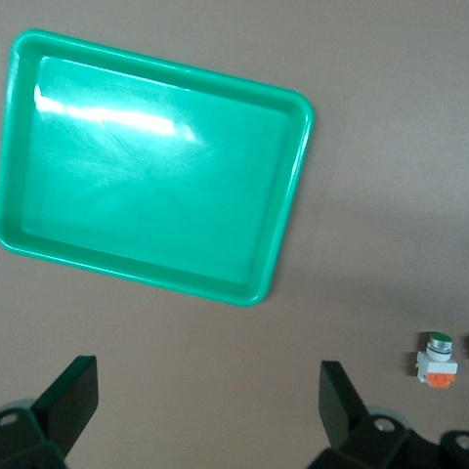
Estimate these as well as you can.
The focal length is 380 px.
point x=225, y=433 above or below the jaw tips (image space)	below
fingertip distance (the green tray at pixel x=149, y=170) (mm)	332
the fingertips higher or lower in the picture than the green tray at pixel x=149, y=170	lower
